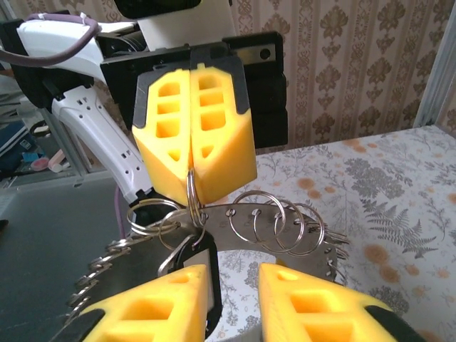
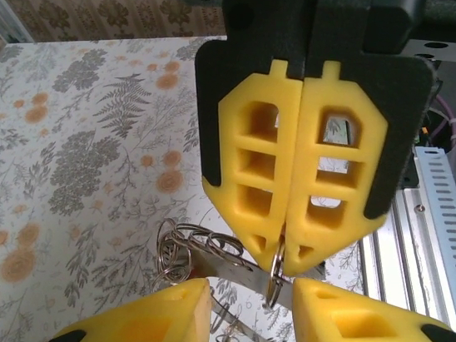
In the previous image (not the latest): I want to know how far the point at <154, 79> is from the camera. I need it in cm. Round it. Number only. 13
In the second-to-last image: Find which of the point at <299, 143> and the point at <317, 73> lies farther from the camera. point at <299, 143>
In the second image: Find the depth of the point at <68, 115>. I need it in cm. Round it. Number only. 58
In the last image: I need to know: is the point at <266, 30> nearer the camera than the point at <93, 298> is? Yep.
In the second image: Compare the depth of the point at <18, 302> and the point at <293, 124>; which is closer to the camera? point at <293, 124>
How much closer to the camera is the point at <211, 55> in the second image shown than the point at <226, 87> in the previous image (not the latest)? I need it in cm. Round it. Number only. 5
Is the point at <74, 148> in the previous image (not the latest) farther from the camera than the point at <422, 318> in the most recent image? Yep.
